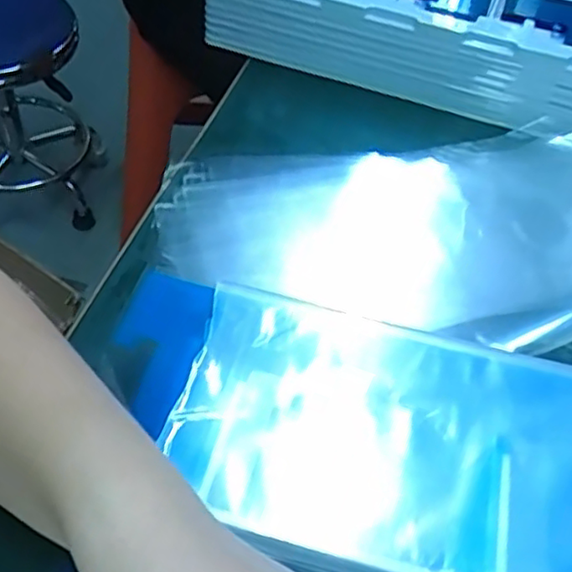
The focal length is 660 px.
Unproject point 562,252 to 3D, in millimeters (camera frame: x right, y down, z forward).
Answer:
(170, -20, 423)

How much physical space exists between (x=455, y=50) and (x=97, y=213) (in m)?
1.012

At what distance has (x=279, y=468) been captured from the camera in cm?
26.9

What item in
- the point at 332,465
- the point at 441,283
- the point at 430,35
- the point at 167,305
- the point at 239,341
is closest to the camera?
the point at 332,465

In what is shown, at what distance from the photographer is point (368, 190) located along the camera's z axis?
0.449 metres

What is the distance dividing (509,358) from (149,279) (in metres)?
0.182

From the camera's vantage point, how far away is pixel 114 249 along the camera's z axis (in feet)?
4.494

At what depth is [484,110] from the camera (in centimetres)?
51.0

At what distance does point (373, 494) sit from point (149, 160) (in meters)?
1.166

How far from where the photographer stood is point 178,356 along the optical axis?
35.8cm

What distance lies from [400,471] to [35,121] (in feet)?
4.481

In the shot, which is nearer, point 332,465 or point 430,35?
point 332,465

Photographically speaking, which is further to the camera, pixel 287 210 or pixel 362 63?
pixel 362 63

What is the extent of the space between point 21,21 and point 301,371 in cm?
119.6

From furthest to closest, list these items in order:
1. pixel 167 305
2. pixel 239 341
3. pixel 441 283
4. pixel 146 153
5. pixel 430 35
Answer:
pixel 146 153
pixel 430 35
pixel 441 283
pixel 167 305
pixel 239 341

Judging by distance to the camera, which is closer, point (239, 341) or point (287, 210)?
point (239, 341)

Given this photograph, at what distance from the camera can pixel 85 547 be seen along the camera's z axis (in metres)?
0.186

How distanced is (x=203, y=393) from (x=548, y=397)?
0.154 meters

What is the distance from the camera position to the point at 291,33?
519 millimetres

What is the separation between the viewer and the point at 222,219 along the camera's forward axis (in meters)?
0.413

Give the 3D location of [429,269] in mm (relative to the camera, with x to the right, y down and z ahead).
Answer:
(86, -9, 408)

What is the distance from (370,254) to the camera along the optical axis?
41.6 centimetres

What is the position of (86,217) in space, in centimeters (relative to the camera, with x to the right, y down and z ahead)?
(-41.3, -14.0, 135.3)
